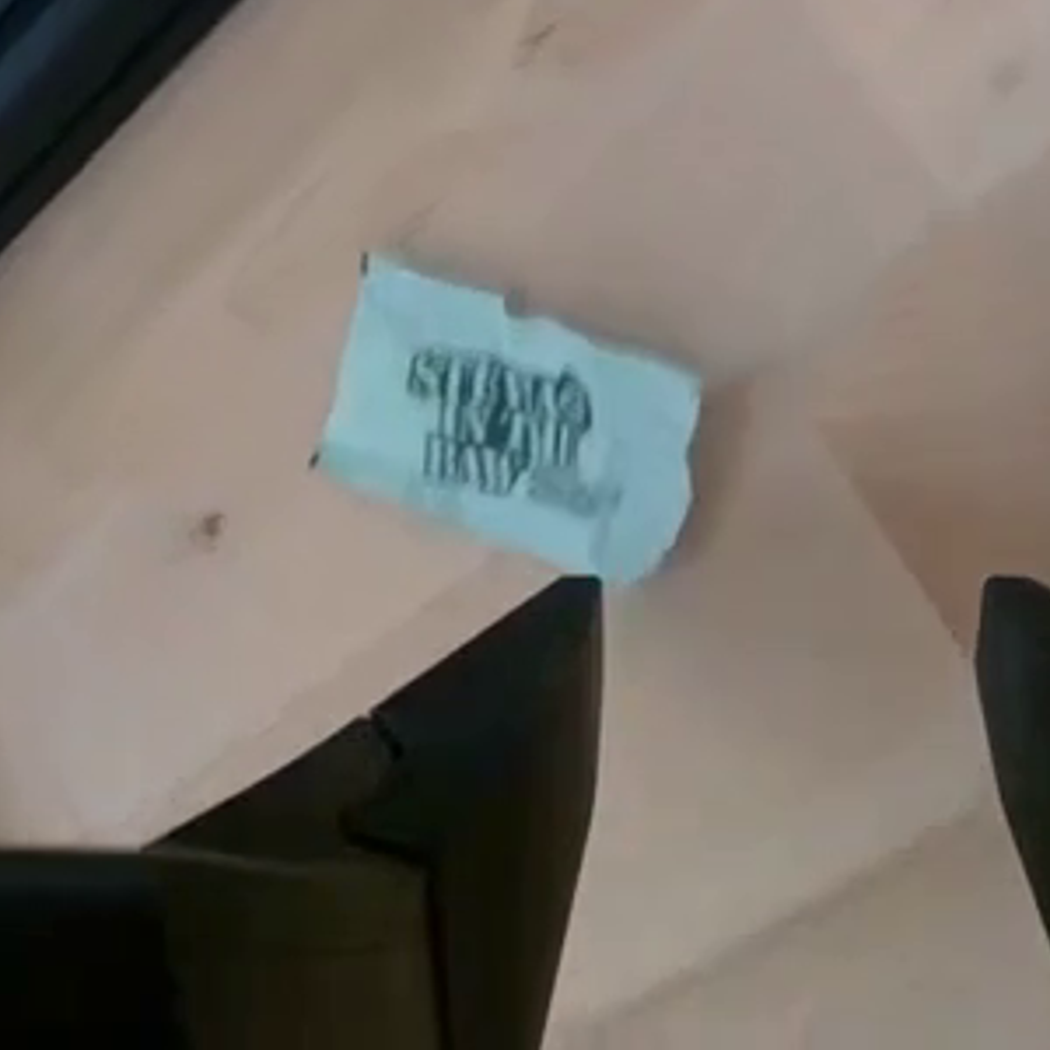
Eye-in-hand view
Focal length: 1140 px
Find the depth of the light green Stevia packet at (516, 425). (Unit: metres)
Roughly 0.153 m.
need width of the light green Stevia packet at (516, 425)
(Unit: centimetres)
Somewhere near 3.1 cm.
